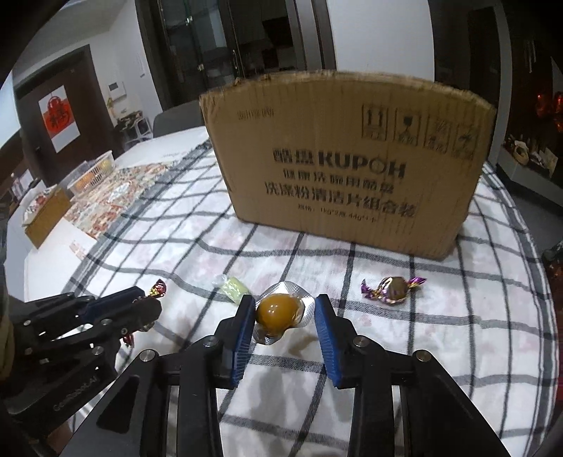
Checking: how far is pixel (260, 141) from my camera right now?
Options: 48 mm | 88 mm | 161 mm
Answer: 161 mm
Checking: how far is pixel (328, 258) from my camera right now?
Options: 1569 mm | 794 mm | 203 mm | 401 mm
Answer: 203 mm
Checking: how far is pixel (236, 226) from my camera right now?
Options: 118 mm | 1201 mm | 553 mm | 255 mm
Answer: 255 mm
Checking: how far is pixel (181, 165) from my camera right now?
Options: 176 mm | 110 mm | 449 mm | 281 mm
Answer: 449 mm
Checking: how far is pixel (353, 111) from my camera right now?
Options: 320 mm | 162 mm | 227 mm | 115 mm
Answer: 115 mm
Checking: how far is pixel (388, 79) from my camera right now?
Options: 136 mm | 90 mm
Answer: 90 mm
